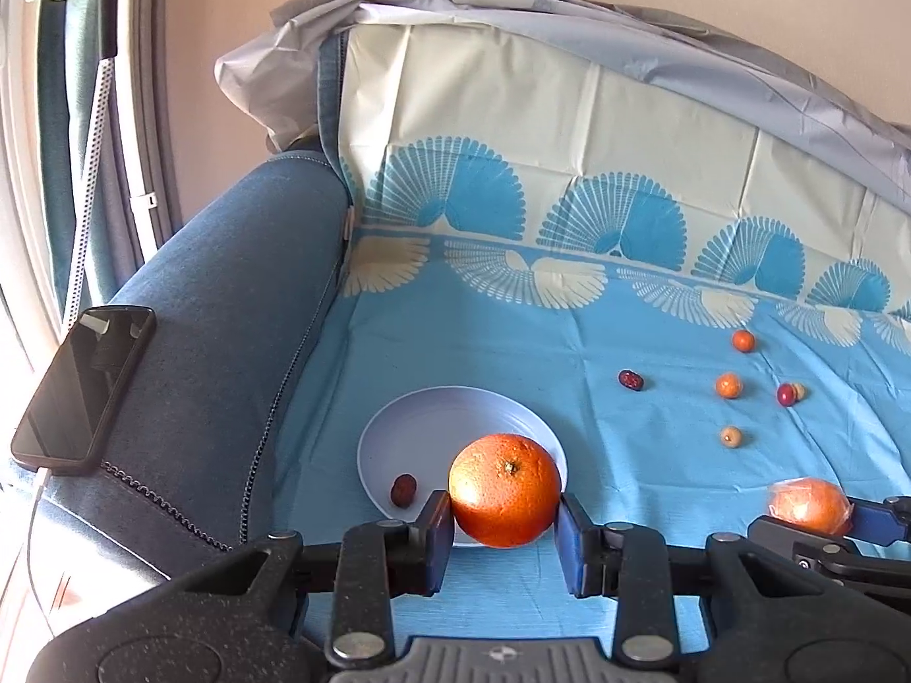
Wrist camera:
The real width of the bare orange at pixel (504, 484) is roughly 0.033 meters.
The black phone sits 0.253 meters from the camera.
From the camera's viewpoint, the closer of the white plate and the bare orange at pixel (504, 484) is the bare orange.
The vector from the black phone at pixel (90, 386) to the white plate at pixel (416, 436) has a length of 0.317 meters.
